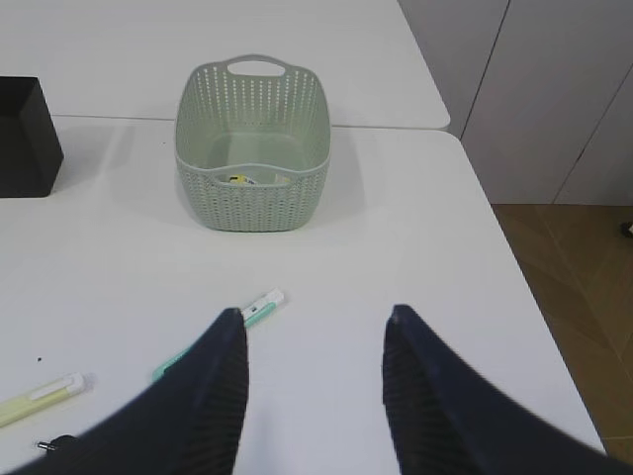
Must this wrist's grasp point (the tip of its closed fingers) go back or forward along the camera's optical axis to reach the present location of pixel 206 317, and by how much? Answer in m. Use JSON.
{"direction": "forward", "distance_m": 0.308}

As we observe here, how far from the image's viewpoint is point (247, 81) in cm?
58.9

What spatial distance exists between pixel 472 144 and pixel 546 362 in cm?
113.7

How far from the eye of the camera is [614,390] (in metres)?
1.192

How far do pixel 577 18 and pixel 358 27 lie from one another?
0.651m

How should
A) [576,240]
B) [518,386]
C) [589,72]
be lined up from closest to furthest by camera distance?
[518,386]
[589,72]
[576,240]

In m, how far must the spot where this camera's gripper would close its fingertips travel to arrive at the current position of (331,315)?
0.325

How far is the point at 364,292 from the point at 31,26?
0.725 m

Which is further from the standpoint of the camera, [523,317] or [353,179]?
[353,179]

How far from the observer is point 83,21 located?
0.826 m

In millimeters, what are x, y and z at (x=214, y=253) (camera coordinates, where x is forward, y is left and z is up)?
(482, 103, -35)

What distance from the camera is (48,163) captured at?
1.716 feet

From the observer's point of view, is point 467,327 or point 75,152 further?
point 75,152

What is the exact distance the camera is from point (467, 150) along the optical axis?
148.6 centimetres

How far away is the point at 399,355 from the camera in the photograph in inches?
4.01

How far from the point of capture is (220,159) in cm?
58.9

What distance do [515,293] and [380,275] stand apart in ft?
0.432

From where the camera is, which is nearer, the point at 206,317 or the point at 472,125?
the point at 206,317

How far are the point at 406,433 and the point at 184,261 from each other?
402 mm

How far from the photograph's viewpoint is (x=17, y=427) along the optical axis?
1.148 feet

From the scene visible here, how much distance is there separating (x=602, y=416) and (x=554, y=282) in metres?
0.399

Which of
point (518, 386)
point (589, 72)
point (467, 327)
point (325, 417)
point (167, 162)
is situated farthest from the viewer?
point (589, 72)

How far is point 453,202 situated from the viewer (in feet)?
1.855

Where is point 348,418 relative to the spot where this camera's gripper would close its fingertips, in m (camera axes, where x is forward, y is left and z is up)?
(0.254, -0.025, -0.127)

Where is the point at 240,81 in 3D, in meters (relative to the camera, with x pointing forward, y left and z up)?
(0.589, 0.094, 0.166)

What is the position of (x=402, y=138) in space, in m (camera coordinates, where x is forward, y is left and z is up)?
(0.654, -0.113, 0.109)

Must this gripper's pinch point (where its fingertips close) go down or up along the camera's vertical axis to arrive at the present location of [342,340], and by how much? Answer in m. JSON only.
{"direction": "down", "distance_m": 0.080}
